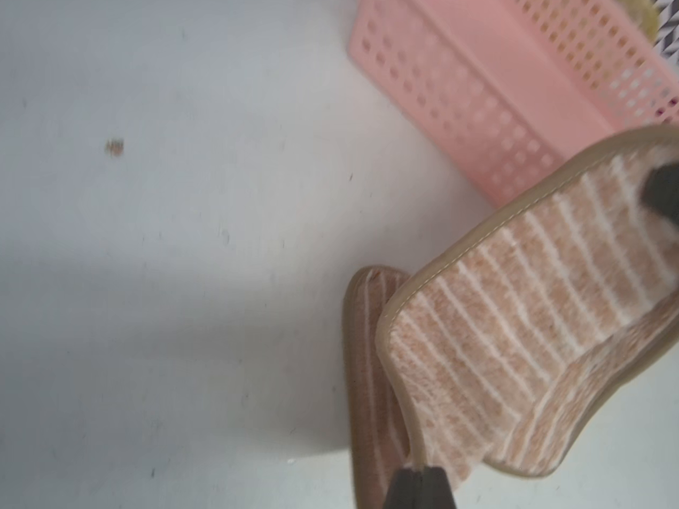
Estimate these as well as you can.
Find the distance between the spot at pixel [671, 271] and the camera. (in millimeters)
approximately 155 mm
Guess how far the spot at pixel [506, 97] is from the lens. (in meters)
approximately 0.259 m
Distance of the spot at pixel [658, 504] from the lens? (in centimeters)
approximately 28.9 cm
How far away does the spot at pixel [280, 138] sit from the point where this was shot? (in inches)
approximately 10.7 in
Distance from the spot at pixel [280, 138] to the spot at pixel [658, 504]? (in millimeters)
approximately 442 mm
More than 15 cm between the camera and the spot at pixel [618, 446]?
yep
